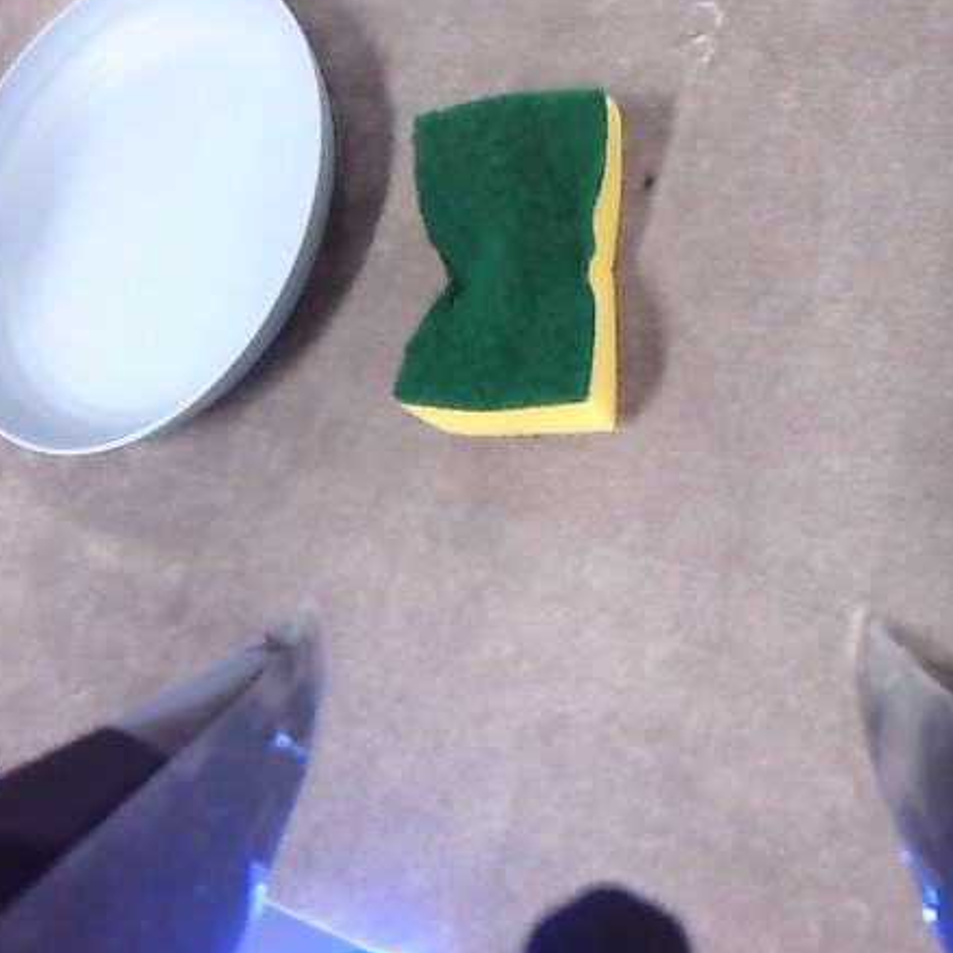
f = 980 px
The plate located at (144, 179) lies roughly 34.9 centimetres from the fingertips.
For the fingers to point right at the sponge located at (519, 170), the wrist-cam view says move up.
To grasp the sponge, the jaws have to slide left.
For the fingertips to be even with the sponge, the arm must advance 19.0 centimetres.
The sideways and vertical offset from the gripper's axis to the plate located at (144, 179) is 18.1 centimetres left and 3.0 centimetres up.
